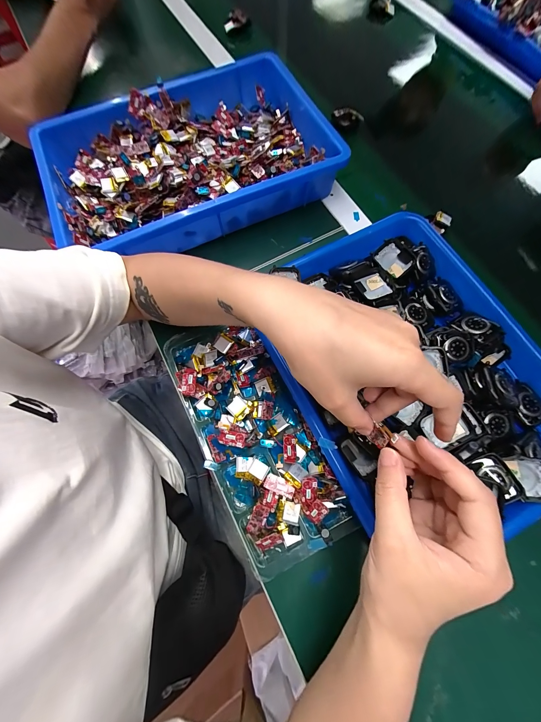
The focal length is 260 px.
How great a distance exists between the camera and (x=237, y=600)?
32.5 cm

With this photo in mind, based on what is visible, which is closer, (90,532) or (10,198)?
(90,532)

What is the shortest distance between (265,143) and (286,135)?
4.3 cm

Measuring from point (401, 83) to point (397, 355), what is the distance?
1.50m

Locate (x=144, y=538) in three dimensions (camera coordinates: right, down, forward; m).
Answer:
(-0.115, 0.161, 0.237)

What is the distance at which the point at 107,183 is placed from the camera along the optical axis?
0.38 m

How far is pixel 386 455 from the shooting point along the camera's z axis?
0.598ft

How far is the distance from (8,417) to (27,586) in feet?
0.34

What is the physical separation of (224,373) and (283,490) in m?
0.13

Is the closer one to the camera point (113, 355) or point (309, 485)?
point (309, 485)

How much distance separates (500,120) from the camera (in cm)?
58.2

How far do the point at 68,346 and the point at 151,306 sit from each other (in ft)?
0.26

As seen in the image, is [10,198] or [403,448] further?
[10,198]

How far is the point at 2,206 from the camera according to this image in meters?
0.66

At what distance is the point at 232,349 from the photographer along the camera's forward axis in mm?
293

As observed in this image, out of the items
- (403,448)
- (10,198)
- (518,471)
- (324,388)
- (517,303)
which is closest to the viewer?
(324,388)

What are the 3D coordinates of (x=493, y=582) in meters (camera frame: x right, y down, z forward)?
(0.118, 0.117, 0.138)

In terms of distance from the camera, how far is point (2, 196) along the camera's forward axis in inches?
25.24

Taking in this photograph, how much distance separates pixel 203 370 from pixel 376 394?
183mm

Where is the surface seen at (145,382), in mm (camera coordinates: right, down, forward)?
(-244, 42, 511)

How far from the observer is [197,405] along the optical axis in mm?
287

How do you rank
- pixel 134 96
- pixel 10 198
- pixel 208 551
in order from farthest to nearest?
pixel 10 198, pixel 134 96, pixel 208 551

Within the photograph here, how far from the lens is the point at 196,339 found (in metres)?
0.31
